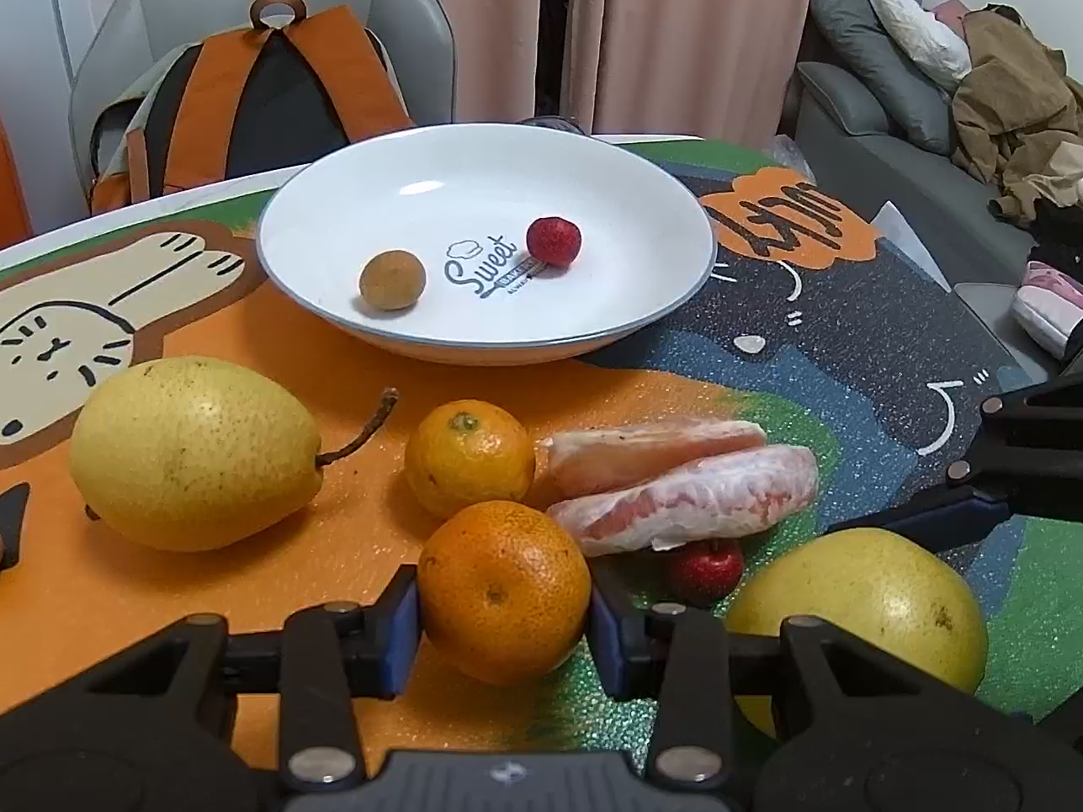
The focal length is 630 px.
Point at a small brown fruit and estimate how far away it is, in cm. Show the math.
Pixel: (393, 279)
Endpoints: (359, 280), (425, 280)
Span in pixels = 425 - 359 = 66 px
Physical span ≈ 2.8 cm
Depth = focal length * physical span / span in pixels = 630 * 2.8 / 66 = 26.7 cm
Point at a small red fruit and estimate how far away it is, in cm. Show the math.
Pixel: (552, 237)
Endpoints: (528, 227), (578, 252)
Span in pixels = sqrt((578 - 528)^2 + (252 - 227)^2) = 56 px
Physical span ≈ 2.6 cm
Depth = focal length * physical span / span in pixels = 630 * 2.6 / 56 = 29.2 cm
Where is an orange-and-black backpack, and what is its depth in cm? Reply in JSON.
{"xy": [262, 97], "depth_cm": 54.4}
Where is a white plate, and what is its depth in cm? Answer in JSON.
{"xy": [453, 195], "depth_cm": 33.0}
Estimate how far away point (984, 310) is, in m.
0.880
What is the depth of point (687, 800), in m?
0.051
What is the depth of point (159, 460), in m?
0.154
